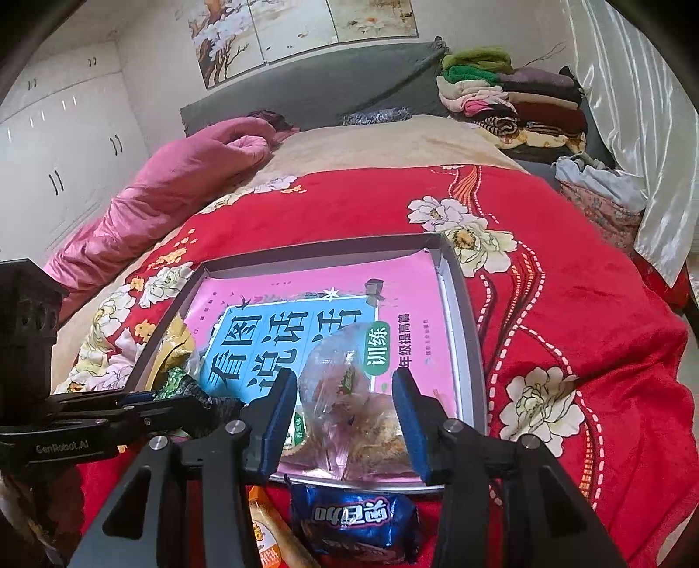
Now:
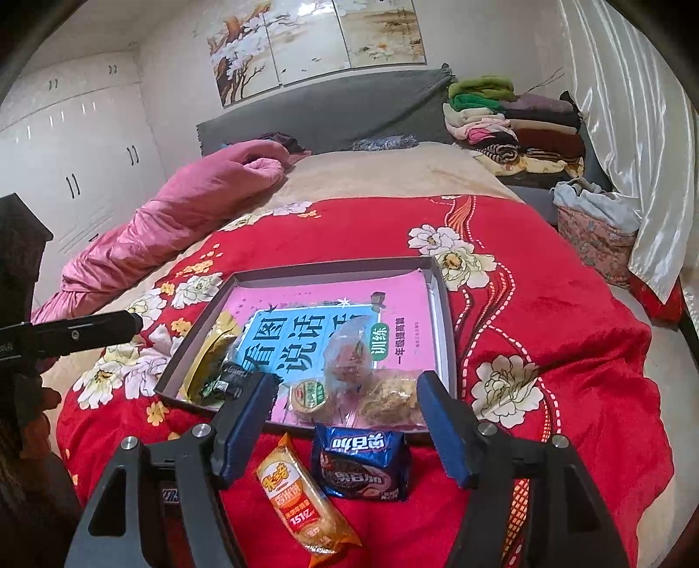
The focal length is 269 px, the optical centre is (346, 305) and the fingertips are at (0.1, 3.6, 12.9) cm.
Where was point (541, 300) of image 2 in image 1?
[578, 290]
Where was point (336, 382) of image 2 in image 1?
[321, 413]
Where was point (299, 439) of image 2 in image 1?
[276, 488]
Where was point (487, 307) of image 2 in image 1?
[515, 299]
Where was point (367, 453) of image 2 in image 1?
[363, 529]
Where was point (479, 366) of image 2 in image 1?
[510, 382]
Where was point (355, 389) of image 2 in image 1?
[347, 421]
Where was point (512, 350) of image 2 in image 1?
[551, 360]
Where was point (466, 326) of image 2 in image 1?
[491, 326]
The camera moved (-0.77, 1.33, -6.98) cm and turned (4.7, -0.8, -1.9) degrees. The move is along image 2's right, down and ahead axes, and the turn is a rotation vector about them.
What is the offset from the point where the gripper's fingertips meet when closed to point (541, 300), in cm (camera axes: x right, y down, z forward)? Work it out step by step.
Match in image 1: (578, 290)
Lens distortion: too large to triangulate
Depth by eye ≈ 24.3 cm
Right of the camera ≈ 21.8 cm
Down from the camera ≈ -0.6 cm
Offset = (right, down, depth) − fingertips = (21.8, -0.6, 24.3) − (0.1, 3.6, 12.9) = (21.7, -4.2, 11.4) cm
If I closed now, would that point be between the fingertips? no
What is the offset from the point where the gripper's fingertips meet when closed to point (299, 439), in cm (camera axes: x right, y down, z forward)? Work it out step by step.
Match in image 1: (276, 488)
Lens distortion: too large to triangulate
Depth by eye ≈ 19.2 cm
Right of the camera ≈ -3.7 cm
Down from the camera ≈ 10.6 cm
Offset = (right, down, depth) − fingertips = (-3.7, 10.6, 19.2) − (0.1, 3.6, 12.9) = (-3.8, 7.0, 6.3) cm
If I closed now, would that point be between the fingertips? no
